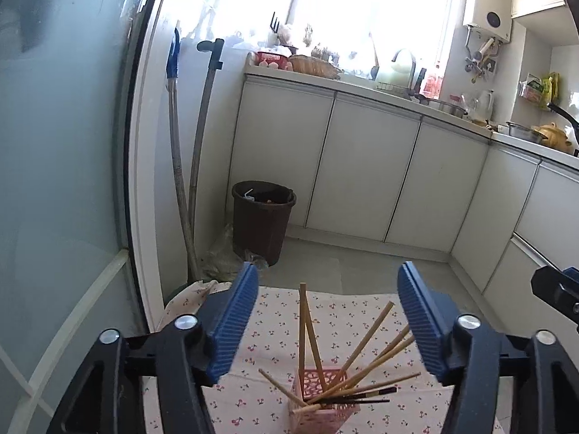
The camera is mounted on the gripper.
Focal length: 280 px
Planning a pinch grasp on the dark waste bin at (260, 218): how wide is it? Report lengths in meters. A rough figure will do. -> 0.21
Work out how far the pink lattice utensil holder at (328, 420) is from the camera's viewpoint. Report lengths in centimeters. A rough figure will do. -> 28
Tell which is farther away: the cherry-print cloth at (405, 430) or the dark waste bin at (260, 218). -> dark waste bin
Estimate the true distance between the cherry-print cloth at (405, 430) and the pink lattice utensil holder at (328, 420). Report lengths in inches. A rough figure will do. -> 6
